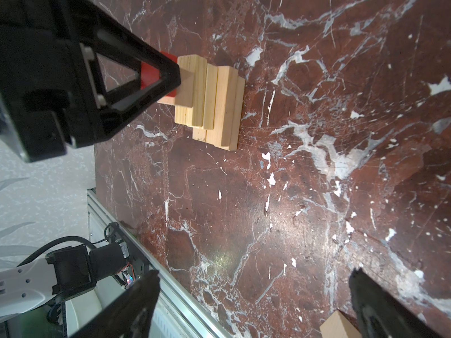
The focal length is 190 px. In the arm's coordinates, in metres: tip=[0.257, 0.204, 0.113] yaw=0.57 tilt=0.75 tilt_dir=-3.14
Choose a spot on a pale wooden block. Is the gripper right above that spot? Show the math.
Pale wooden block: at (211, 76)
Going straight down, the gripper lands at: (319, 219)
Offset right in the picture ≈ -0.099 m
Offset up in the picture ≈ 0.129 m
Picture right, in the arm's axes = (cos(yaw), sin(yaw)) = (cos(0.57), sin(0.57)) = (0.842, 0.540)
Picture up, in the arm's axes = (-sin(yaw), cos(yaw)) = (-0.540, 0.842)
Move = offset right * picture right + offset up * picture up = -0.099 * (0.842, 0.540) + 0.129 * (-0.540, 0.842) = (-0.153, 0.055) m
Goal = tip + move = (0.257, 0.204) + (-0.153, 0.055) = (0.104, 0.259) m
Length of the move = sqrt((-0.153)^2 + 0.055^2) = 0.163 m
Lined up (within 0.02 m)? 0.163 >= 0.02, so no
